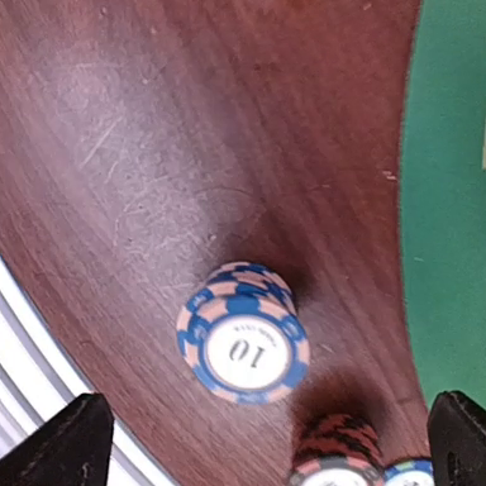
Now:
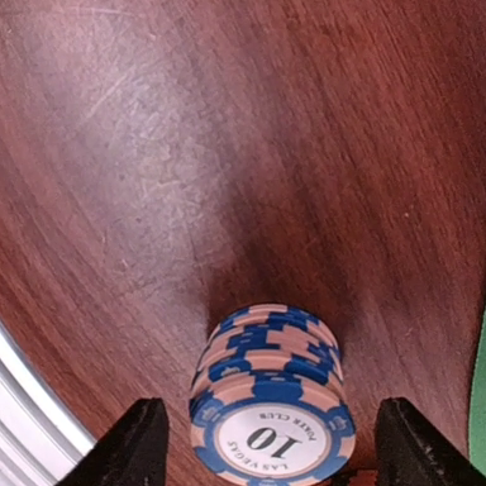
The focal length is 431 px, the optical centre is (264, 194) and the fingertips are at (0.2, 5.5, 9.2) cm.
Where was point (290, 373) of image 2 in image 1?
[249, 293]
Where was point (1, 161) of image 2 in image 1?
[40, 174]
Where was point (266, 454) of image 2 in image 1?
[245, 366]
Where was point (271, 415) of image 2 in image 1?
[242, 327]
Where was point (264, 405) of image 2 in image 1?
[235, 318]
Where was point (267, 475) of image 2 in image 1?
[249, 388]
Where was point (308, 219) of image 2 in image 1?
[256, 195]
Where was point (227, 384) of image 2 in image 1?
[208, 306]
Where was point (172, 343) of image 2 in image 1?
[167, 300]
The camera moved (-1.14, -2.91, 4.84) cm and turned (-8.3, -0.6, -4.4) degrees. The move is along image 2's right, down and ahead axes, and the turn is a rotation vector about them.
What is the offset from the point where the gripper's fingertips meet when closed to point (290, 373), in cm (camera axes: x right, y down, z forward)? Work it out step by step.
Same point in image 1: (249, 293)
Lens distortion: large, but it has little effect on this depth
With the camera's turn undone = (249, 293) rotated by (8.3, 0.6, 4.4) degrees = (249, 228)
Disparity in y = 228 − 373 = -145 px
Pixels from centre = 228 − 194 = 34 px
Depth = (focal length × move down − pixels from centre × move ahead) / disparity = (431 × (-2.91) − 34 × 4.84) / (-145) = (-1254.21 − 164.56) / (-145) = -1418.77 / (-145) = 9.8 cm
Right of the camera ≈ 0.6 cm
Down from the camera ≈ 4.3 cm
From the fingertips = (right, down, depth) − fingertips = (0.6, 4.3, 9.8) − (0.2, 5.5, 9.2) = (0.4, -1.2, 0.6) cm
Between the fingers? maybe
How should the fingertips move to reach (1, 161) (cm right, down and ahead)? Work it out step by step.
Same point in image 1: (40, 174)
Lens distortion: large, but it has little effect on this depth
With the camera's turn undone = (40, 174) rotated by (8.3, 0.6, 4.4) degrees = (46, 94)
Disparity in y = 94 − 161 = -67 px
Pixels from centre = 94 − 194 = -100 px
Depth = (focal length × move down − pixels from centre × move ahead) / disparity = (431 × (-2.91) − (-100) × 4.84) / (-67) = (-1254.21 − (-484)) / (-67) = -770.21 / (-67) = 11.5 cm
Right of the camera ≈ -8.1 cm
Down from the camera ≈ -1.0 cm
From the fingertips = (right, down, depth) − fingertips = (-8.1, -1.0, 11.5) − (0.2, 5.5, 9.2) = (-8.3, -6.5, 2.3) cm
Between the fingers? no
